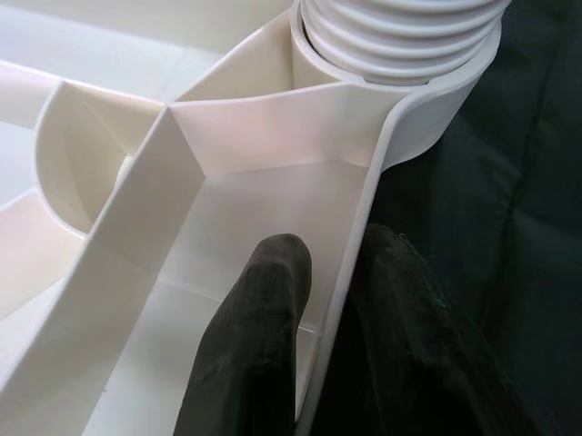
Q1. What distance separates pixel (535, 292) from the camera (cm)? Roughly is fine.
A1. 12 cm.

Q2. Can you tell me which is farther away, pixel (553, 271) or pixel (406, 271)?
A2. Pixel (553, 271).

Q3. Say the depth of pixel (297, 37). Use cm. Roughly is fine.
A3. 12 cm.

